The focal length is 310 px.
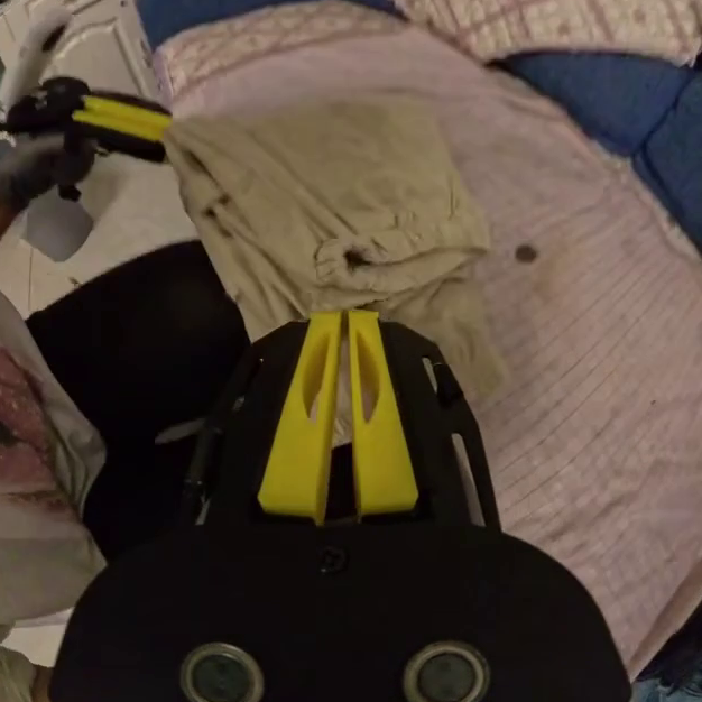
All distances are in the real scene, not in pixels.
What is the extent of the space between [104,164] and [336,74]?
1.592 meters

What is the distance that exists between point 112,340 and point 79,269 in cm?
122.1

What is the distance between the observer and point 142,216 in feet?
3.550

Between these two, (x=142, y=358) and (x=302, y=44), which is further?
(x=302, y=44)

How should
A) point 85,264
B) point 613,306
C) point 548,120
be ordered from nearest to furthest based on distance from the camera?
point 613,306 < point 548,120 < point 85,264

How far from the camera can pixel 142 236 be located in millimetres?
1053

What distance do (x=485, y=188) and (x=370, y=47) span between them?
48.4 cm

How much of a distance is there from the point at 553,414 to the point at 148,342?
414mm

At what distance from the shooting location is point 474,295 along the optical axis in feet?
1.001

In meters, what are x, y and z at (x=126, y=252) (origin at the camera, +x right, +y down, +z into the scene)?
(-0.912, -0.371, 1.032)

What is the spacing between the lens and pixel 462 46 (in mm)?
474

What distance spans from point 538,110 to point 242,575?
701 millimetres

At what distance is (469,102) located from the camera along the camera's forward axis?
16.40 inches

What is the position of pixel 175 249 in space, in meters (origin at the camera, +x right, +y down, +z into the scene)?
(-0.181, -0.100, 0.280)

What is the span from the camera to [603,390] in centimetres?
28.6

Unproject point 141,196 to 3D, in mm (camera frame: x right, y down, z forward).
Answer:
(-954, -668, 1116)

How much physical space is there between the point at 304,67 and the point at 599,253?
0.628 meters

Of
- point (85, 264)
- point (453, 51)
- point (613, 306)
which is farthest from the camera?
point (85, 264)

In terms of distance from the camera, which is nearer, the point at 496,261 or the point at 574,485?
the point at 574,485

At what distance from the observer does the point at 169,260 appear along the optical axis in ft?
0.898

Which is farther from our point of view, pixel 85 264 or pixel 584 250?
pixel 85 264

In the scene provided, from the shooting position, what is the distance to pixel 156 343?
0.275 m

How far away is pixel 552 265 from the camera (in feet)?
1.078
